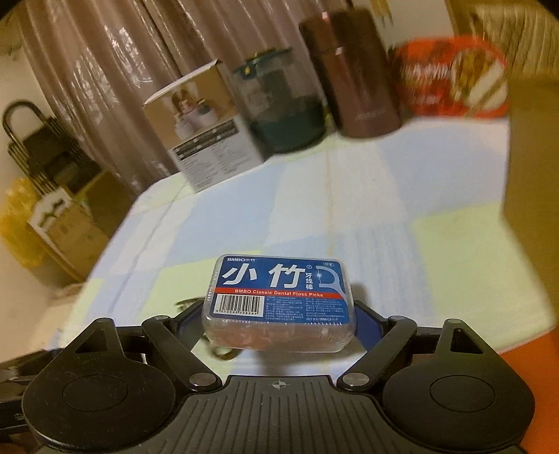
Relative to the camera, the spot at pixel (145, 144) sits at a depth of 1.336 meters.
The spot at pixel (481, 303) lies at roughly 0.136 meters from the camera.
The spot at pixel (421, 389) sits 0.049 meters from the camera.
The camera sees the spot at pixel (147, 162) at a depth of 1.420 meters.
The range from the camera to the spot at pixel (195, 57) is 0.967 meters.
